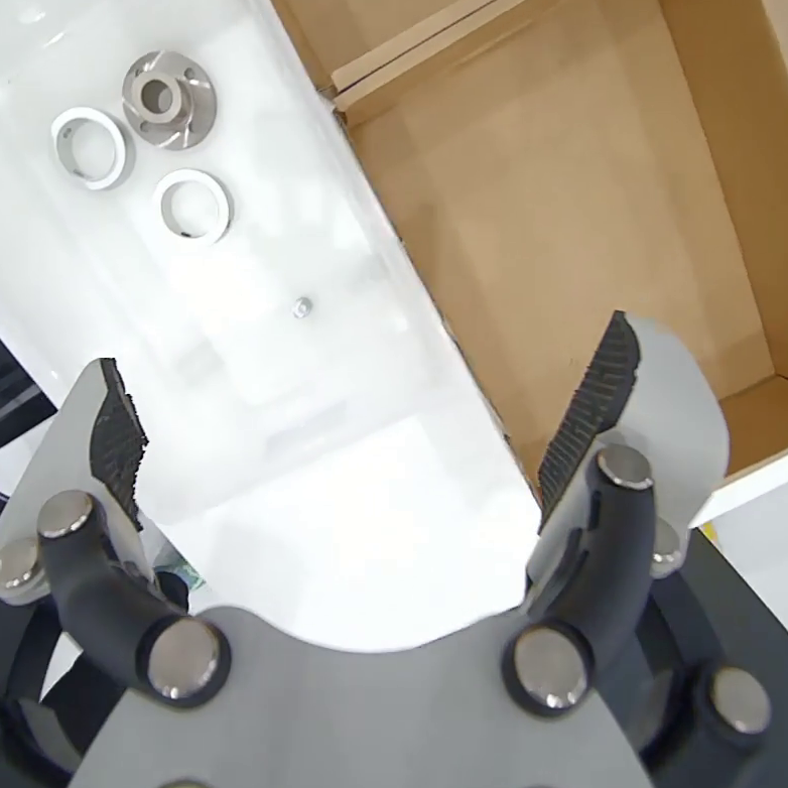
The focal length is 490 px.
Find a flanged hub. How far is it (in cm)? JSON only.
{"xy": [164, 101], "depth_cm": 28.6}
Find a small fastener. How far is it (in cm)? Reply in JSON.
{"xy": [302, 307], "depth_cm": 33.8}
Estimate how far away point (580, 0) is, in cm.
27.7
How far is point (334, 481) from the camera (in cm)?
38.7
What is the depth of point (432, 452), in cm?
37.8
